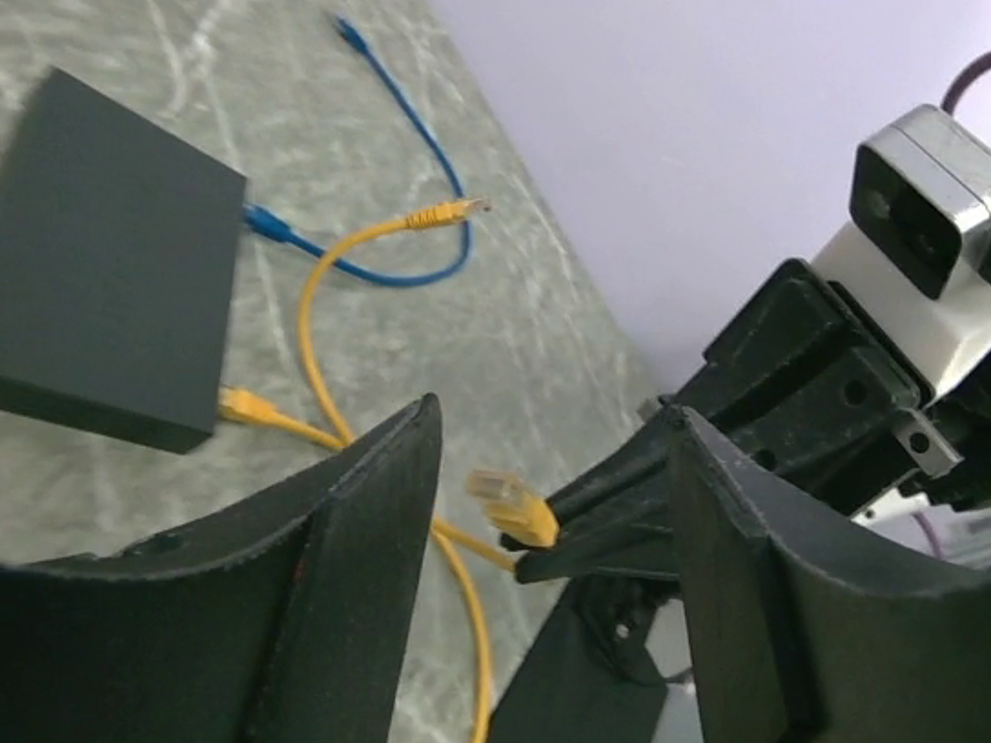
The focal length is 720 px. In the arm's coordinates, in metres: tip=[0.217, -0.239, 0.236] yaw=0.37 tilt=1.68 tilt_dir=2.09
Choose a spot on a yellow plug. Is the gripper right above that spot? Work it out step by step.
Yellow plug: pixel (516, 510)
Where the gripper would land: (42, 693)
Offset right in the image: about 0.028 m
Offset up in the image: about 0.008 m
Image right, in the arm's axes = (cos(yaw), sin(yaw)) = (cos(0.37), sin(0.37)) = (0.932, 0.362)
Image up, in the arm's axes = (-sin(yaw), cos(yaw)) = (-0.362, 0.932)
Move = offset right * image right + offset up * image up = 0.028 * (0.932, 0.362) + 0.008 * (-0.362, 0.932) = (0.023, 0.018) m
Goal = tip + move = (0.217, -0.239) + (0.023, 0.018) = (0.240, -0.221) m
Length of the move = sqrt(0.023^2 + 0.018^2) = 0.029 m
Lined up (within 0.02 m)? 0.029 >= 0.02, so no
